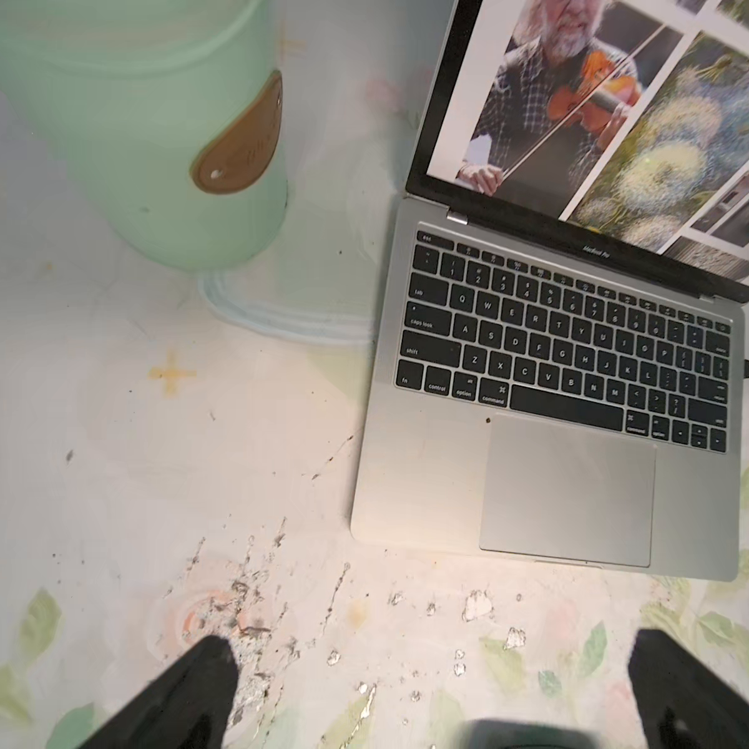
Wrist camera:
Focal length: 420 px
How far would the fingers have to move in a straight line to touch the pale green cup seen at (158, 130)?
176 millimeters
